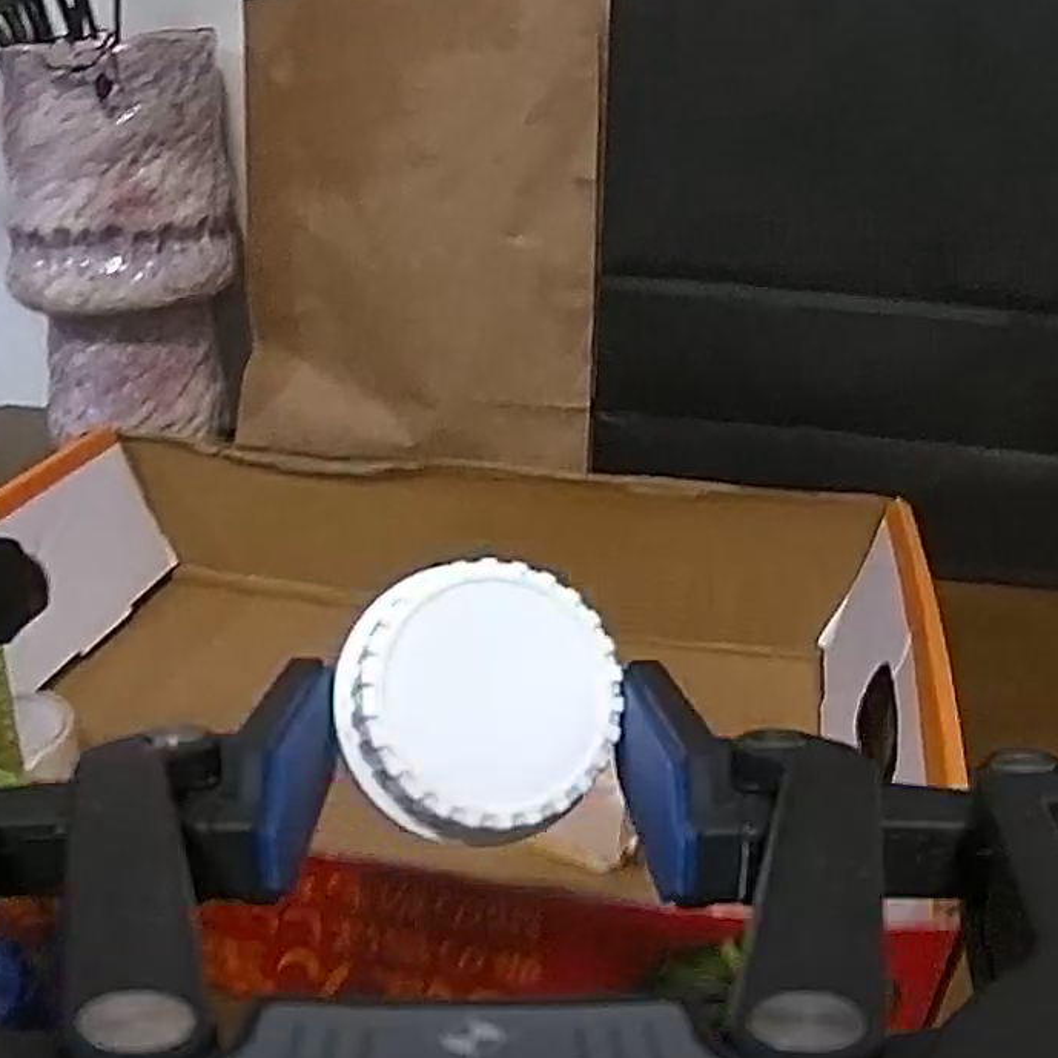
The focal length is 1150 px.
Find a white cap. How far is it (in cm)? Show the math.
Position in the image: (476, 677)
Edges: (477, 559), (477, 843)
Apparent span = 843 − 559 = 284 px
Real span ≈ 3.6 cm
Depth = focal length × real span / apparent span = 1150 × 3.6 / 284 = 14.6 cm
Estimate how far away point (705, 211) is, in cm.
49.4
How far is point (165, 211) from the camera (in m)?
0.587
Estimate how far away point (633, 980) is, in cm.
22.2
